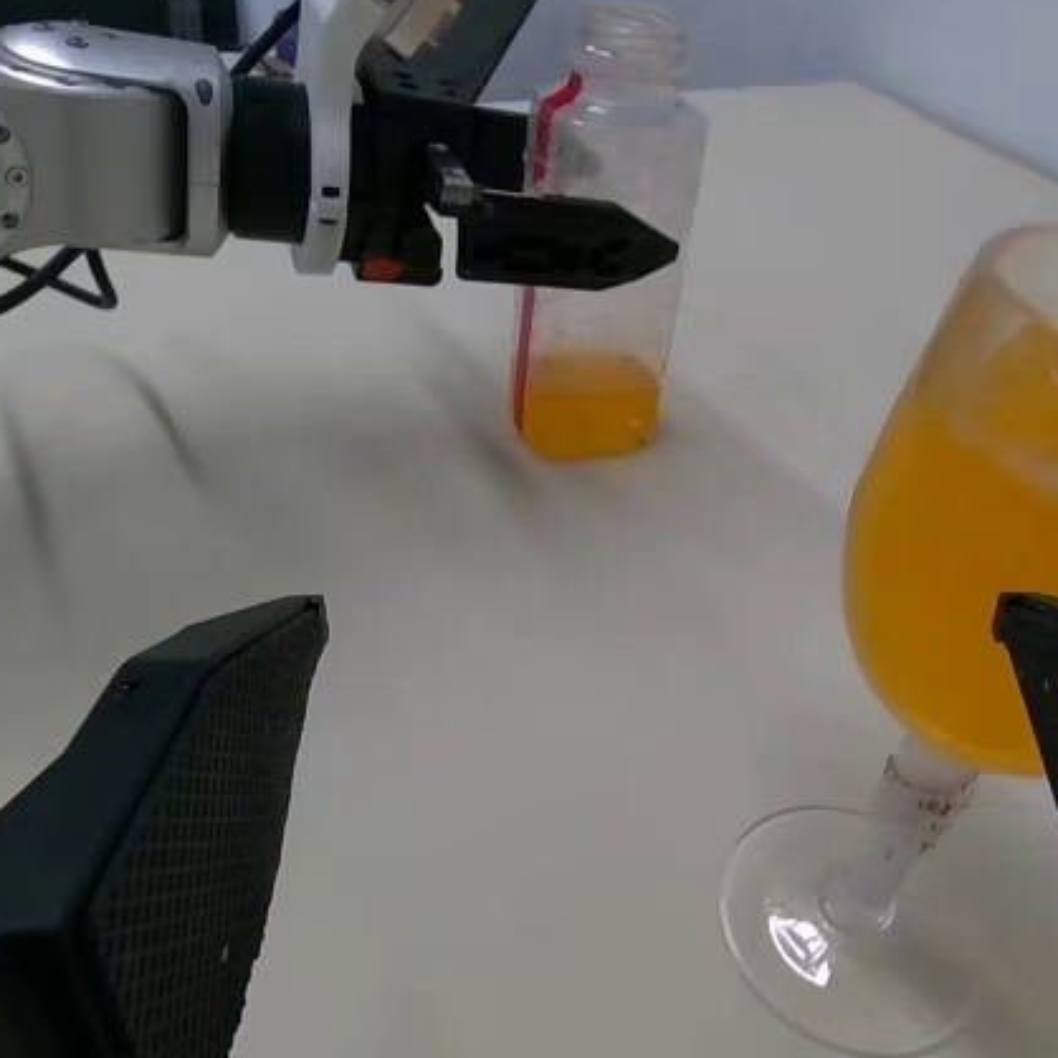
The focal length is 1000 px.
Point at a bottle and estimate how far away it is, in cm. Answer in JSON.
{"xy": [616, 132], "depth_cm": 31.4}
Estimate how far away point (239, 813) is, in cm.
7.8
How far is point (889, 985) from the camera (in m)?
0.241
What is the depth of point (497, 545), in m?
0.352
